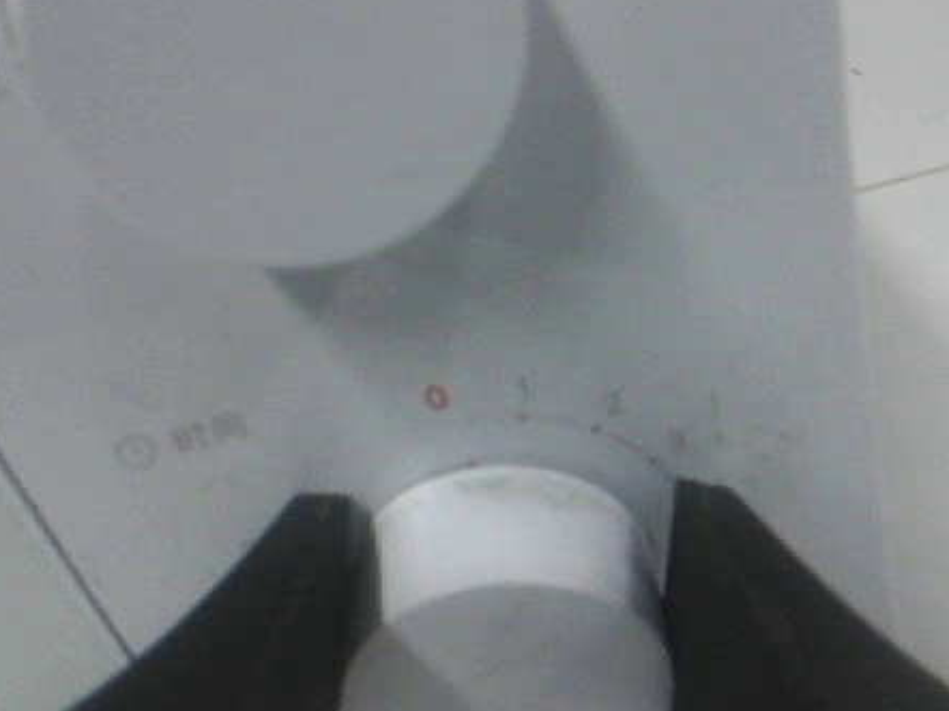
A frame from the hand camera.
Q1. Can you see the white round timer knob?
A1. Yep.

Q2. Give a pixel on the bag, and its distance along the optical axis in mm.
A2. No bag in view, so I can't say.

